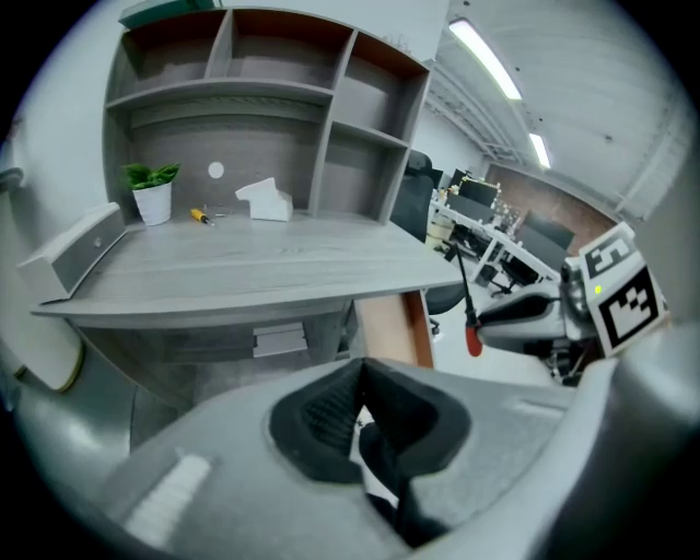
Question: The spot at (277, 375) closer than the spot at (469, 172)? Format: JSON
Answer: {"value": true}

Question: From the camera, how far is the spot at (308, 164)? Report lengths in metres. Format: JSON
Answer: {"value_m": 0.458}

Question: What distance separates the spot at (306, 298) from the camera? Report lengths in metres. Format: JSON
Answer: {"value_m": 0.204}

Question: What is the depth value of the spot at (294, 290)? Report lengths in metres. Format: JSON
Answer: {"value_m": 0.209}

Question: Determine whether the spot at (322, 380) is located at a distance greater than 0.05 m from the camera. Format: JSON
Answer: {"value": true}

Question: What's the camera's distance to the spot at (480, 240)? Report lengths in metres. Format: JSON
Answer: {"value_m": 2.620}

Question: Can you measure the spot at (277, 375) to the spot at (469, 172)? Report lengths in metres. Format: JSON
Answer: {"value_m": 4.810}

